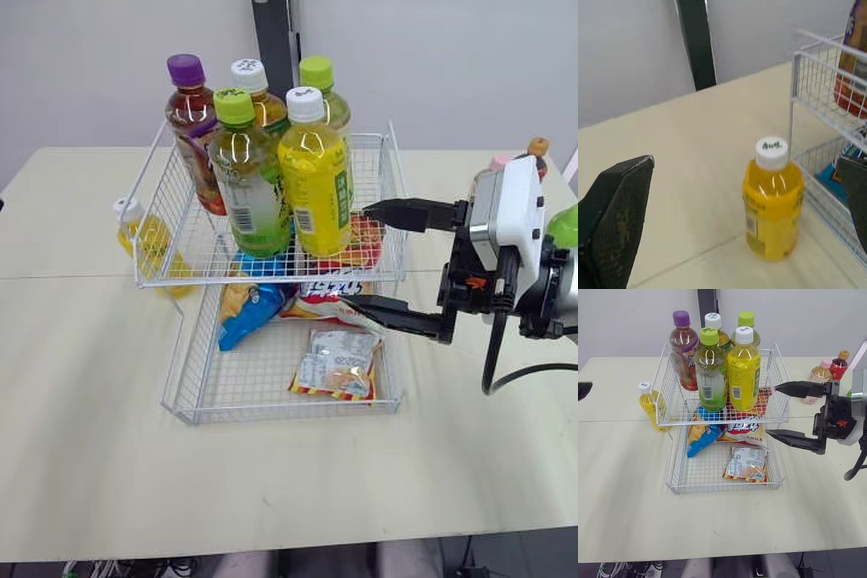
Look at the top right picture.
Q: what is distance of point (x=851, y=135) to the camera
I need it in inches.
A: approximately 9.4 inches
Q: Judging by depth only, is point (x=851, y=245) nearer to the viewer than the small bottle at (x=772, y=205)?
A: no
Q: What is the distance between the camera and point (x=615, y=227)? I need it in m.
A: approximately 0.068 metres
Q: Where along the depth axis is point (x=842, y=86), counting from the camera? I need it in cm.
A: approximately 24.1 centimetres
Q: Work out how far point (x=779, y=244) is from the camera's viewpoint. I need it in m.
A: approximately 0.289 metres
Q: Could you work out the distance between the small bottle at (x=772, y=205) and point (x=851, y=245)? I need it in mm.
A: approximately 149 millimetres
